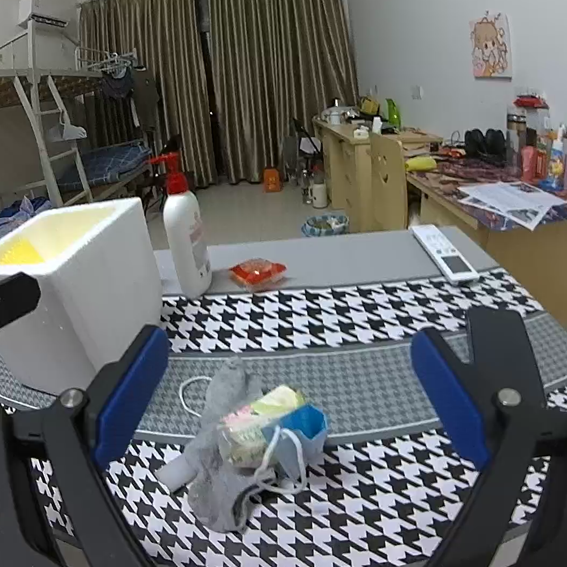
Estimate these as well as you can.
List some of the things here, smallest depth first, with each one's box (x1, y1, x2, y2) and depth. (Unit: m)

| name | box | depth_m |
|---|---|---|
| blue face mask | [259, 403, 329, 493] | 0.159 |
| gray sock | [157, 357, 263, 532] | 0.177 |
| white pump bottle | [152, 152, 212, 299] | 0.411 |
| white remote control | [411, 225, 479, 284] | 0.437 |
| red snack packet | [229, 258, 286, 291] | 0.458 |
| white paper sheet | [459, 182, 566, 231] | 0.673 |
| black headphones | [465, 129, 506, 167] | 1.090 |
| wooden chair | [370, 133, 408, 231] | 1.164 |

